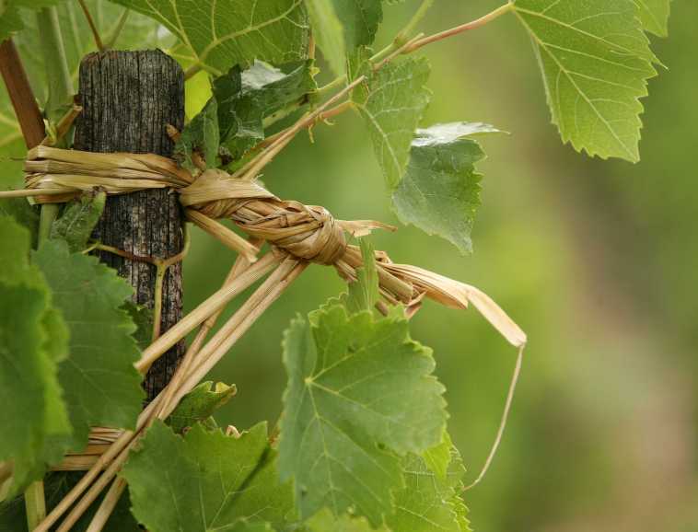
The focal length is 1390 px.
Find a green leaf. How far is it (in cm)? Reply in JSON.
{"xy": [354, 410], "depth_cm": 67.9}
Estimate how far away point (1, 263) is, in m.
0.614
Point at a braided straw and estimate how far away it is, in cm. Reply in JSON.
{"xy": [252, 219], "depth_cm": 73.1}
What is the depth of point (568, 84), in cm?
80.9
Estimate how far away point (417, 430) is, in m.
0.670
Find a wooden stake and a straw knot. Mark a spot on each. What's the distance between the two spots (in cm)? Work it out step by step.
Wooden stake: at (152, 213), depth ≈ 73.1 cm
Straw knot: at (268, 215), depth ≈ 73.1 cm
Offset in the image plane ≈ 6.1 cm
Depth offset = 73.1 - 73.1 = 0.0 cm
Distance = sqrt(offset in the image plane^2 + depth offset^2) = sqrt(6.1^2 + 0.0^2) = 6.1 cm
